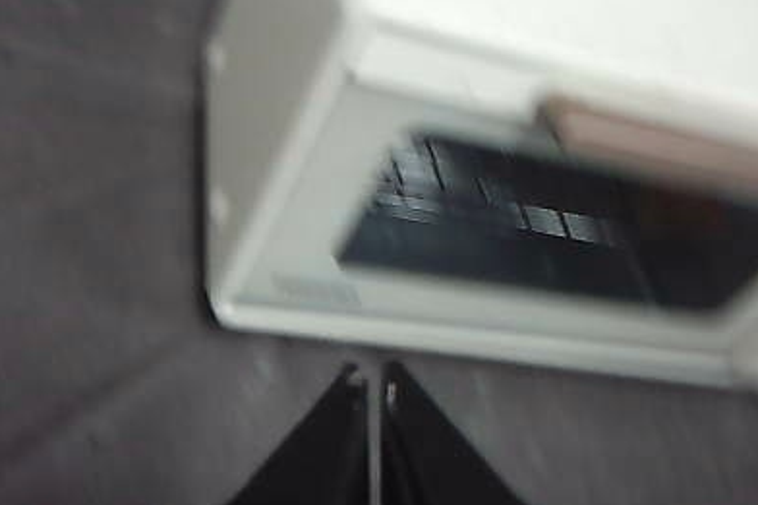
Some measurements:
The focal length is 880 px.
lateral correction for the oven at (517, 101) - Right
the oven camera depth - 314 mm
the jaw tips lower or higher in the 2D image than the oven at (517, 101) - Lower
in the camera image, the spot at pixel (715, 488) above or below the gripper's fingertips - Below
